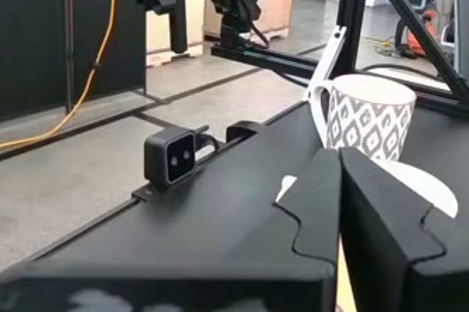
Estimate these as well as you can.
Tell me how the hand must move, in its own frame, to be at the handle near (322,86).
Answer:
Right 21 mm, down 111 mm and forward 361 mm.
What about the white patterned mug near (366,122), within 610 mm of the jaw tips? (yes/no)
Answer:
Yes.
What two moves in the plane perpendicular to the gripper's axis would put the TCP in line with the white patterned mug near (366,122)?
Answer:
Right 59 mm and down 123 mm.
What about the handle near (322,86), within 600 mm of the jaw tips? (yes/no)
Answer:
Yes.
